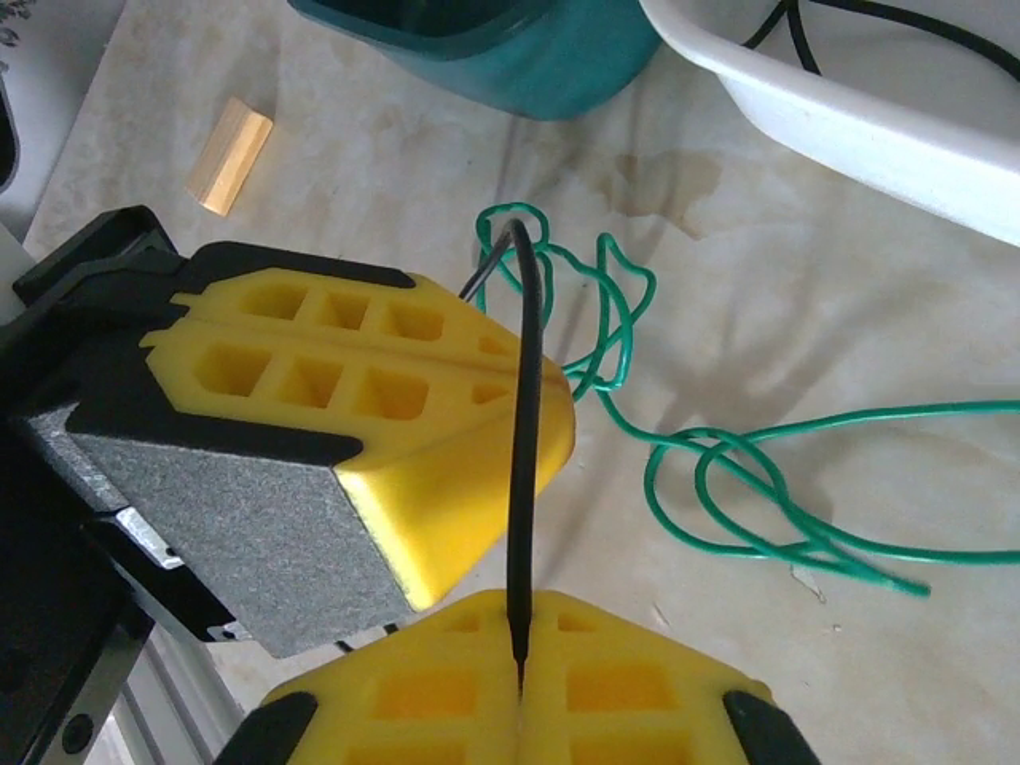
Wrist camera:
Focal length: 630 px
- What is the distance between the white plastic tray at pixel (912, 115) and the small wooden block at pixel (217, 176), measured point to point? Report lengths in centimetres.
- 33.4 centimetres
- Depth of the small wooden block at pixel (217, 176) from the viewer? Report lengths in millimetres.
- 341 millimetres
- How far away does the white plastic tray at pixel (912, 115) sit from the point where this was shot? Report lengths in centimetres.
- 11.1 centimetres
